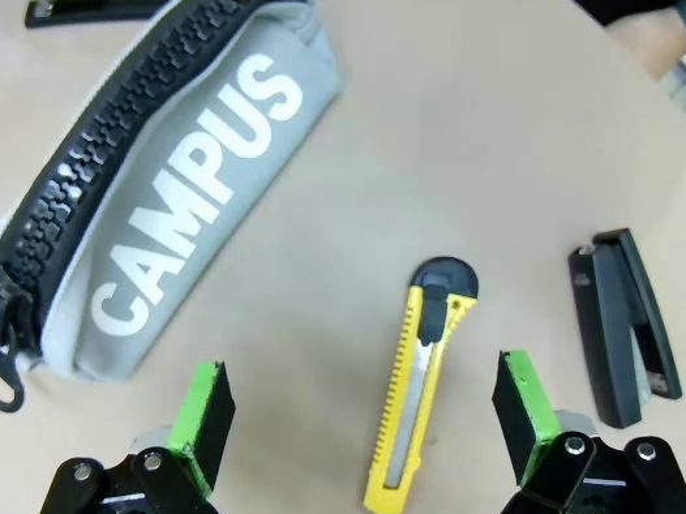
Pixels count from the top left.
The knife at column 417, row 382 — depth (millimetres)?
~242 mm.

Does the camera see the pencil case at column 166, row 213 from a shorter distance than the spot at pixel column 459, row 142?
Yes.

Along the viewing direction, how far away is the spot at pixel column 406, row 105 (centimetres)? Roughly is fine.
~26 cm.

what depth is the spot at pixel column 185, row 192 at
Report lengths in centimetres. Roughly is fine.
~21 cm.

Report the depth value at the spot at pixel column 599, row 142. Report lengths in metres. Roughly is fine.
~0.28 m.

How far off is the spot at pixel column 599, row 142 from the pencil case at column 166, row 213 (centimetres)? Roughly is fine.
~26 cm.

